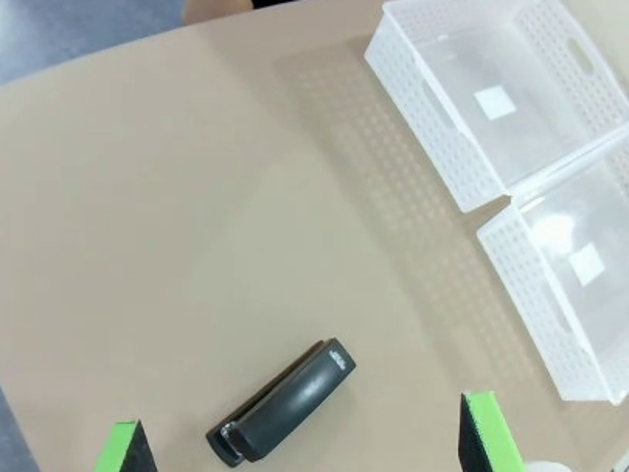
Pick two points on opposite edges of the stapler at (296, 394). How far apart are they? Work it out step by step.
Physical size ≈ 12.1 cm
Edge pixels: (220, 457), (347, 353)
Size in pixels = sqrt((347 - 220)^2 + (457 - 353)^2) = 164 px
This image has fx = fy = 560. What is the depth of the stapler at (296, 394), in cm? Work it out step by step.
Distance = focal length * physical size / size in pixels = 560 * 12.1 / 164 = 41.3 cm
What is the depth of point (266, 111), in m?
0.503
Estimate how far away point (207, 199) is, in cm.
46.1
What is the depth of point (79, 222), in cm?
42.7
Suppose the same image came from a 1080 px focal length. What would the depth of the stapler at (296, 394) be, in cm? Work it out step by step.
Distance = focal length * physical size / size in pixels = 1080 * 12.1 / 164 = 79.7 cm
